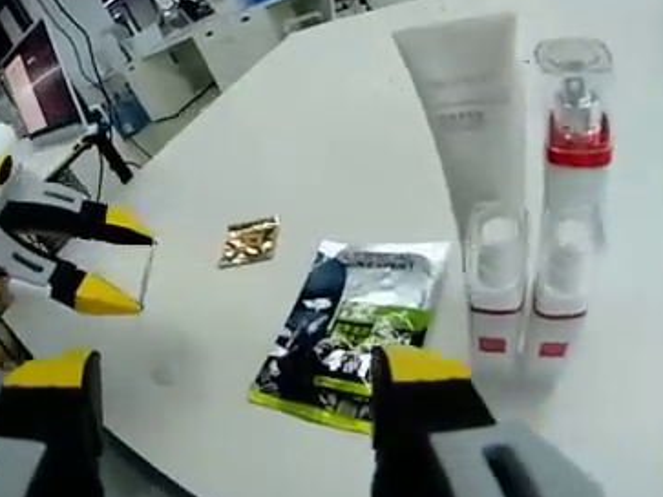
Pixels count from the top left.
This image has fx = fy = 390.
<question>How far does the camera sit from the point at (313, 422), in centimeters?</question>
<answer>roughly 24.1 cm</answer>
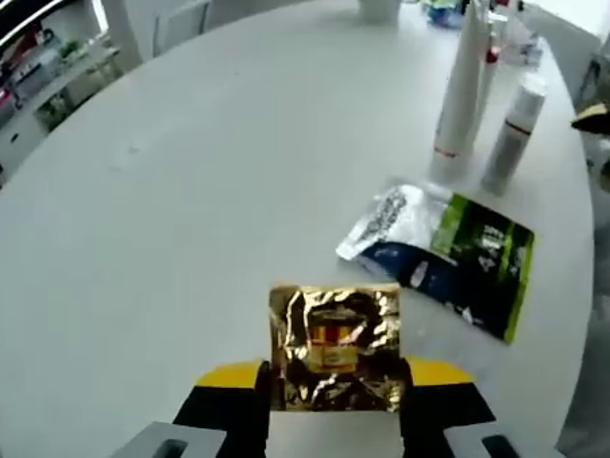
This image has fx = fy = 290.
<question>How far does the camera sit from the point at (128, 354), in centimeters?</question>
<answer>roughly 19.2 cm</answer>
